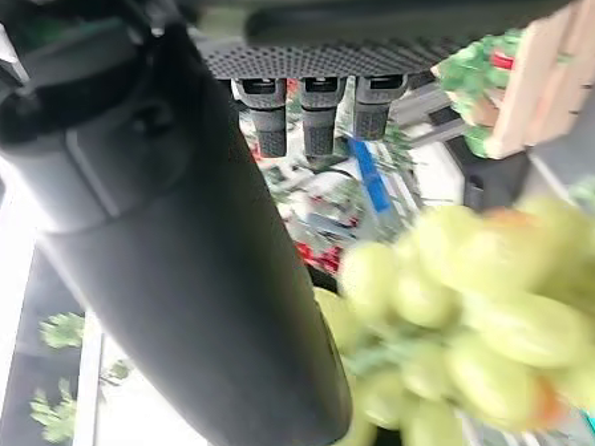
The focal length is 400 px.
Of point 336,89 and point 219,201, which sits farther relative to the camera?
point 336,89

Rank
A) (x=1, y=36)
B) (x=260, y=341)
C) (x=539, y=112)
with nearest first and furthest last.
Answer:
(x=1, y=36), (x=260, y=341), (x=539, y=112)

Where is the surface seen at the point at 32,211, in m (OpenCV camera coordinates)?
(-0.040, -0.002, 0.057)

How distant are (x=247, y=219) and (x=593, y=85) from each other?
2.438 ft

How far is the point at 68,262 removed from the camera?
6.2 centimetres

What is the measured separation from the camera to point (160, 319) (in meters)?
0.067

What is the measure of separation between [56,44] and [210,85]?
0.022m

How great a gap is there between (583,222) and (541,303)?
34 mm

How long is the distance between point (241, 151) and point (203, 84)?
0.013 metres

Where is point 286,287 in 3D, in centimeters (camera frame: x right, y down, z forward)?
(-0.2, 1.2, 7.6)

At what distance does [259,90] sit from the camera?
144mm

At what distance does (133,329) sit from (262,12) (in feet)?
0.181

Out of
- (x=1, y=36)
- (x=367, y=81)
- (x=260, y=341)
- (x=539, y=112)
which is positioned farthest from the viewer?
(x=539, y=112)

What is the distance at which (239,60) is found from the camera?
85mm

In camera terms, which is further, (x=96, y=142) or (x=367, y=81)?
(x=367, y=81)

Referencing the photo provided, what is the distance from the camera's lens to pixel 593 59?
56.3cm

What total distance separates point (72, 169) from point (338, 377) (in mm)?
78

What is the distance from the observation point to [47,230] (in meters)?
0.059

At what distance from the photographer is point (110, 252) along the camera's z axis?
60 millimetres

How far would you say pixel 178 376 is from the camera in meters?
0.075

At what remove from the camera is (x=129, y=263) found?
0.061m

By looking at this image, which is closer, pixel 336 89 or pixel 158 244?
pixel 158 244

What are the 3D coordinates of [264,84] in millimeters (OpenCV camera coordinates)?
(-12, -52, 145)
